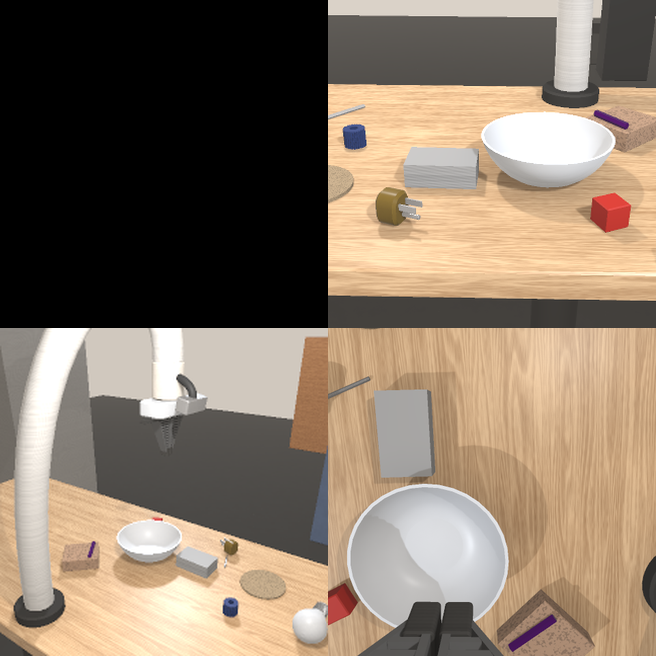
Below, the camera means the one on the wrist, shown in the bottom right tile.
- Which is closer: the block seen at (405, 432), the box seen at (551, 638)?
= block
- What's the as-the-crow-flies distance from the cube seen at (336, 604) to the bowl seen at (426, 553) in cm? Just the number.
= 10.2
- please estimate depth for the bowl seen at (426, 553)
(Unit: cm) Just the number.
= 36.9
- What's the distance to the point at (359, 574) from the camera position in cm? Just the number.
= 33.3
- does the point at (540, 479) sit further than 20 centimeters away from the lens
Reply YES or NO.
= YES
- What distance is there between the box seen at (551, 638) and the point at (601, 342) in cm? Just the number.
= 29.8
